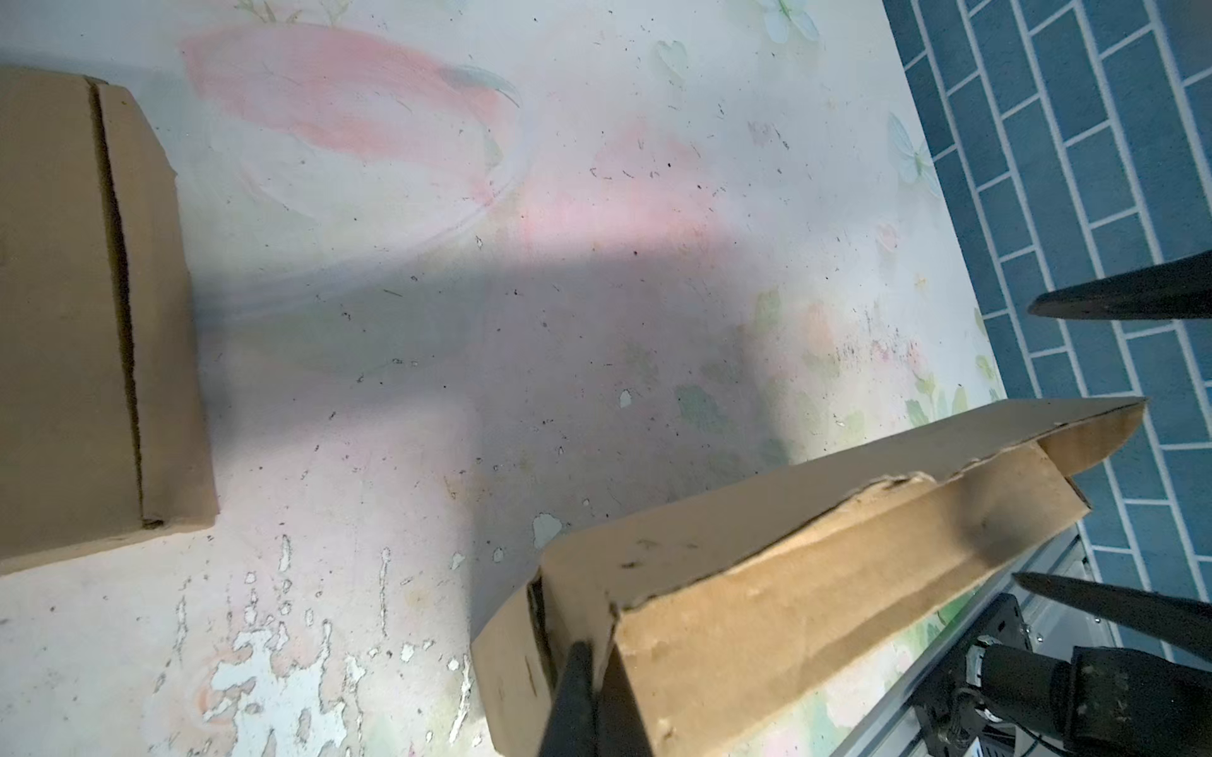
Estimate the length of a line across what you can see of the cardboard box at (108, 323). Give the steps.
True size ≈ 16.4 cm
Opposite edges: (108, 85), (108, 547)
Size in pixels = 547 - 85 = 462 px
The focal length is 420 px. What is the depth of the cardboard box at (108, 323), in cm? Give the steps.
Distance = focal length × true size / size in pixels = 420 × 16.4 / 462 = 14.9 cm
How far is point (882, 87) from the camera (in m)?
0.519
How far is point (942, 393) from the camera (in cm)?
48.3
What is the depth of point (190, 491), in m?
0.173
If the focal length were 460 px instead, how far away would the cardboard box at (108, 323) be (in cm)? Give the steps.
Distance = focal length × true size / size in pixels = 460 × 16.4 / 462 = 16.3 cm
